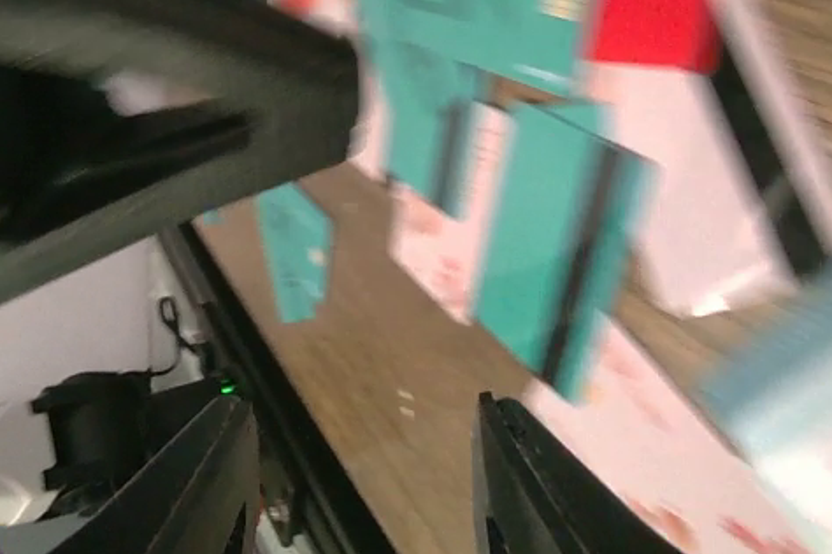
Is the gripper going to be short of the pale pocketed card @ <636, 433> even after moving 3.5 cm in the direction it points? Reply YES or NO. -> YES.
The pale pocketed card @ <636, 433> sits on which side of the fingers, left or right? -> Right, no doubt.
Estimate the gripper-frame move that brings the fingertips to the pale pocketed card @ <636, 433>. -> It's 7.9 cm right, 7.6 cm down and 7.8 cm forward in the gripper's frame.
